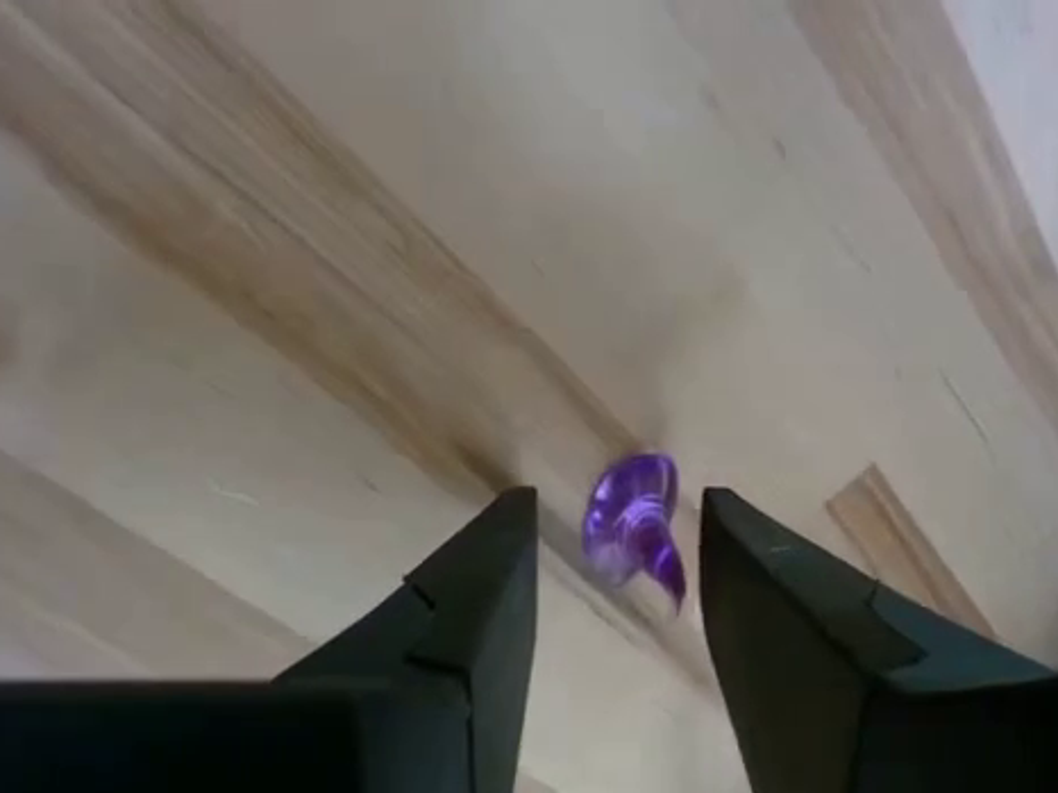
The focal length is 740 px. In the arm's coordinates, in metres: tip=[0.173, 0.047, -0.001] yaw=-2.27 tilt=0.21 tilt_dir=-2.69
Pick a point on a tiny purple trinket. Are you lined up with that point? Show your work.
Tiny purple trinket: pixel (636, 528)
Going straight down, the gripper lands at: (616, 496)
Offset right in the picture ≈ 0.003 m
Offset up in the picture ≈ -0.005 m
Picture right, in the arm's axes = (cos(yaw), sin(yaw)) = (cos(-2.27), sin(-2.27)) = (-0.644, -0.765)
Picture up, in the arm's axes = (-sin(yaw), cos(yaw)) = (0.765, -0.644)
Move = offset right * picture right + offset up * picture up = 0.003 * (-0.644, -0.765) + (-0.005) * (0.765, -0.644) = (-0.006, 0.001) m
New position = tip + move = (0.173, 0.047) + (-0.006, 0.001) = (0.167, 0.048) m
Length of the move = sqrt((-0.006)^2 + 0.001^2) = 0.006 m
Lined up (within 0.02 m)? 0.006 < 0.02, so yes
